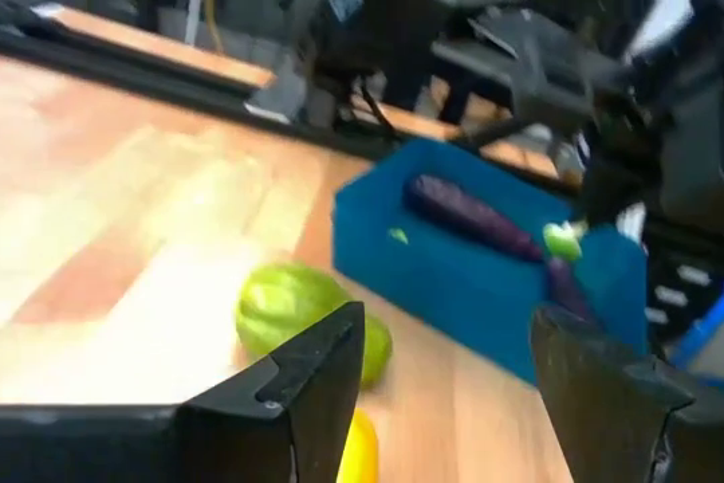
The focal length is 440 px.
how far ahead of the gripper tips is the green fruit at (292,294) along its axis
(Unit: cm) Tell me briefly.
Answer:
14 cm or so.
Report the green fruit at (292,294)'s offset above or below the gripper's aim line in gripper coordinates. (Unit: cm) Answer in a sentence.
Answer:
Move the gripper 6 cm down.
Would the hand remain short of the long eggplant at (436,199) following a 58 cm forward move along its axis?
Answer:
Nope
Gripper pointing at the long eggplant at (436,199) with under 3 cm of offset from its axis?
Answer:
Nope
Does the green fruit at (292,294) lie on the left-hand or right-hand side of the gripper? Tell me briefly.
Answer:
left
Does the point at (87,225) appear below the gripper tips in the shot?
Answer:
Nope.
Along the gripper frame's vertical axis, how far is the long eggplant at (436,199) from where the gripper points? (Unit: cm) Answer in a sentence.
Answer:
You'd move 5 cm down.
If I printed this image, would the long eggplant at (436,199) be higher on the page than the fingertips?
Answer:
Yep.
